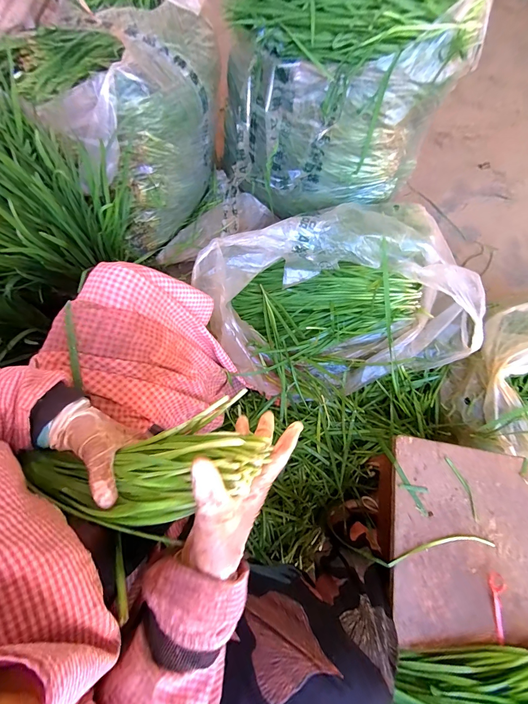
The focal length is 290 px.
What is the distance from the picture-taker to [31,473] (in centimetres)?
29.1

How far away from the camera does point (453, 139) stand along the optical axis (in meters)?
1.129

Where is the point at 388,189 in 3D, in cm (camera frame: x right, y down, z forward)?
(32.3, -42.4, 76.3)

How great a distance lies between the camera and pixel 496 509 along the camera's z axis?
45.1cm

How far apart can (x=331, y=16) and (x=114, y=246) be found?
1.984 feet

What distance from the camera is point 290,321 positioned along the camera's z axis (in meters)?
0.735

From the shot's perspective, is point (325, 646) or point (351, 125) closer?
point (325, 646)

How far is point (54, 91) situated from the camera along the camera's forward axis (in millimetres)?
514

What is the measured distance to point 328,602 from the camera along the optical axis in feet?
1.201

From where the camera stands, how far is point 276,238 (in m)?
0.619

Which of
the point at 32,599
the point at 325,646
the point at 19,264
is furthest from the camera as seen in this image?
the point at 19,264

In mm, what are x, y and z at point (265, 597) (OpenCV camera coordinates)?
(2, 293, 350)

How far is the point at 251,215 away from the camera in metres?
0.847

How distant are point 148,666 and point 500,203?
142.3 cm

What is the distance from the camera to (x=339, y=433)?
26.54 inches

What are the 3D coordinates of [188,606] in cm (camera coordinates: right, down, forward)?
(-5.8, 19.6, 22.6)

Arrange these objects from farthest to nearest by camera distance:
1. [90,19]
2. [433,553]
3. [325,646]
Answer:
[90,19]
[433,553]
[325,646]

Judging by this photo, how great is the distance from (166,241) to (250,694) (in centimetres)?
89.0

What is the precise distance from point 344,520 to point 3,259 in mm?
799

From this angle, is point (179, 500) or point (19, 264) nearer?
point (179, 500)

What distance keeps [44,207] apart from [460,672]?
0.926 m

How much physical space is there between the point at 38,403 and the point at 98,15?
0.778 meters

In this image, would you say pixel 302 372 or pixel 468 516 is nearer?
pixel 468 516
